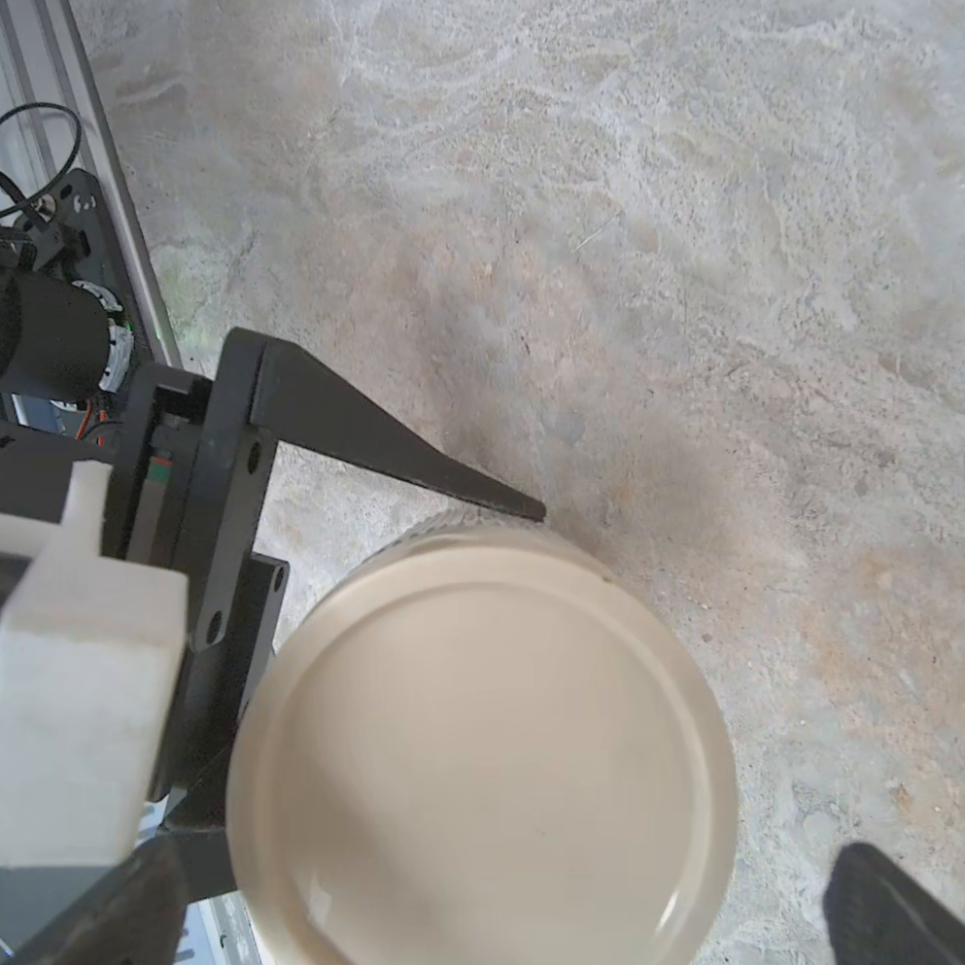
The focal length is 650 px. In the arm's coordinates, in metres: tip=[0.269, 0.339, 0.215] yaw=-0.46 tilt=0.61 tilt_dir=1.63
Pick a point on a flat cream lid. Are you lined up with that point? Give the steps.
Flat cream lid: at (478, 780)
Spot straight below the gripper: (541, 824)
Gap right in the image ≈ -0.011 m
Gap up in the image ≈ 0.006 m
Image right, in the arm's axes = (cos(yaw), sin(yaw)) = (cos(-0.46), sin(-0.46)) = (0.896, -0.444)
Image up, in the arm's axes = (-sin(yaw), cos(yaw)) = (0.444, 0.896)
Move = gap right * image right + gap up * image up = -0.011 * (0.896, -0.444) + 0.006 * (0.444, 0.896) = (-0.007, 0.010) m
Goal = tip + move = (0.269, 0.339) + (-0.007, 0.010) = (0.262, 0.349) m
Length of the move = sqrt((-0.007)^2 + 0.010^2) = 0.012 m
Lined up (within 0.02 m)? 0.012 < 0.02, so yes
